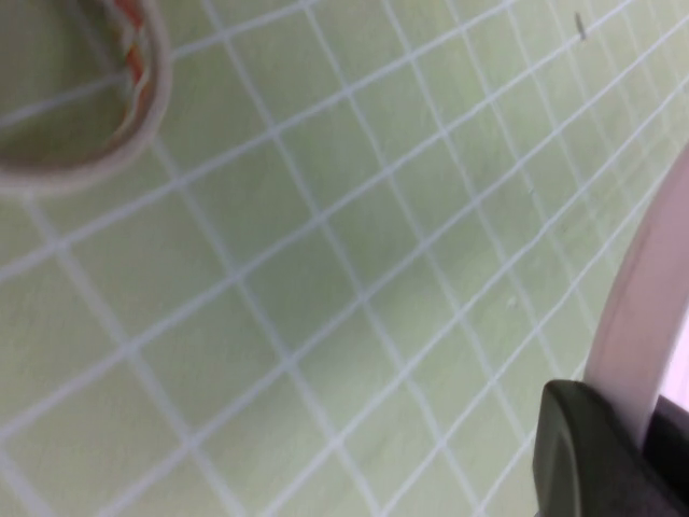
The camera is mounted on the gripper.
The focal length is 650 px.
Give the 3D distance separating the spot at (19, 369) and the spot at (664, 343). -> 17.0 cm
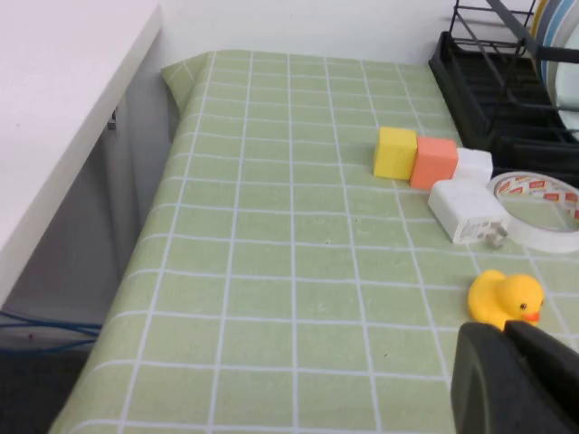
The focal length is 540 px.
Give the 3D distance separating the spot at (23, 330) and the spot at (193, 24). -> 71.3 cm
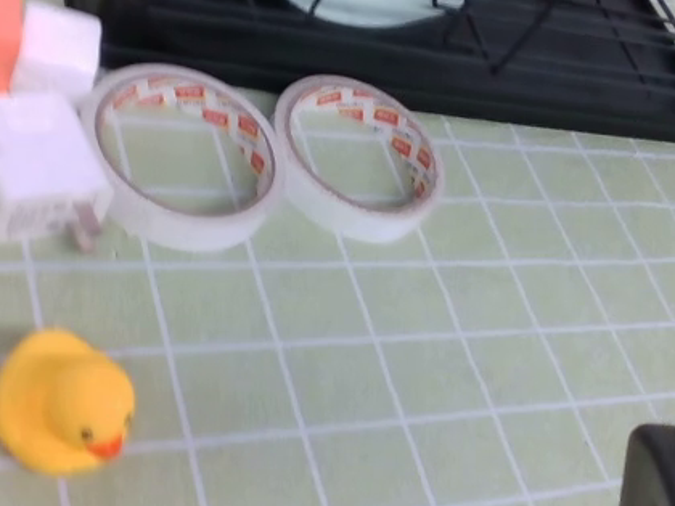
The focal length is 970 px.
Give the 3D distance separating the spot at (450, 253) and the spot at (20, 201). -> 21.3 cm
